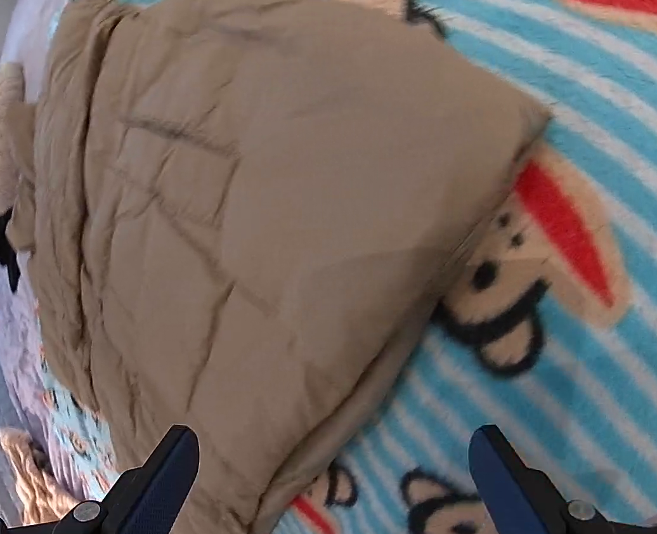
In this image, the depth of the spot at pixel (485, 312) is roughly 0.115 metres.
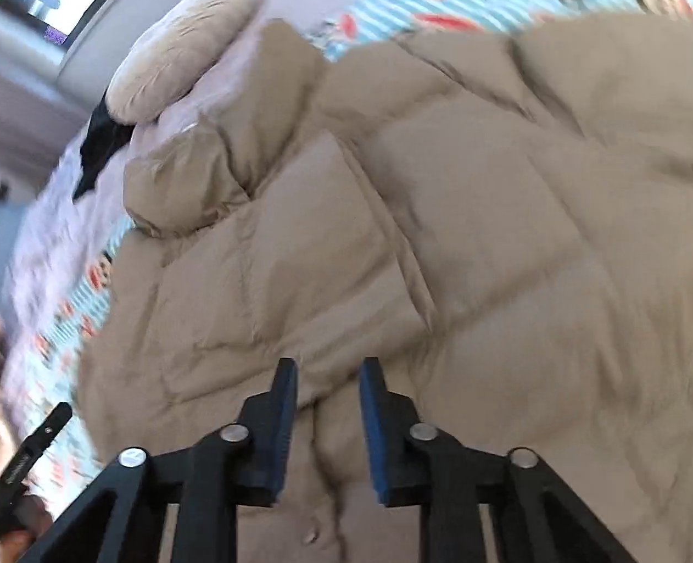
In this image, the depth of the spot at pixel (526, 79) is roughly 0.145 metres.
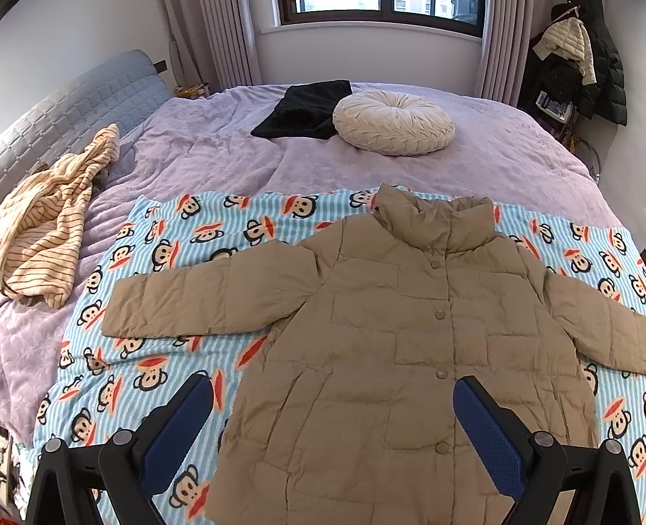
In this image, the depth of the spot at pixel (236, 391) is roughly 0.390 metres.
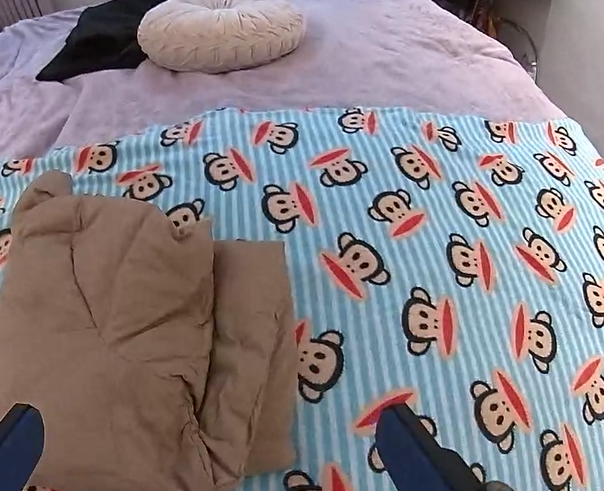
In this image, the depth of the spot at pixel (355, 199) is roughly 0.532 metres.
